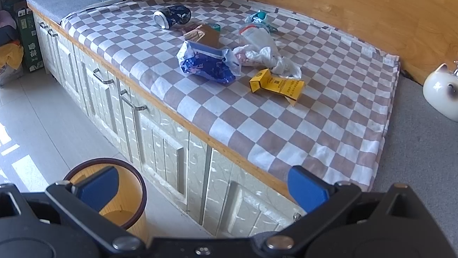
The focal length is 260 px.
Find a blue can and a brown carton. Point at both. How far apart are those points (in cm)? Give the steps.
Blue can: pixel (172, 16), depth ≈ 72.0 cm
Brown carton: pixel (209, 35), depth ≈ 59.5 cm
Offset across the image ≈ 13.6 cm
Depth offset = 72.0 - 59.5 = 12.5 cm
Straight-line distance = √(offset across the image² + depth offset²) = √(13.6² + 12.5²) = 18.5 cm
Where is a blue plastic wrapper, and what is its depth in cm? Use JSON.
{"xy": [207, 65], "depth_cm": 51.5}
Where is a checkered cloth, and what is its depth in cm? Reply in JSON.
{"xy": [305, 126], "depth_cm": 43.9}
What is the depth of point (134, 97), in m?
0.681
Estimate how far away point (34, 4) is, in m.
1.052
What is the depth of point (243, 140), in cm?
41.2
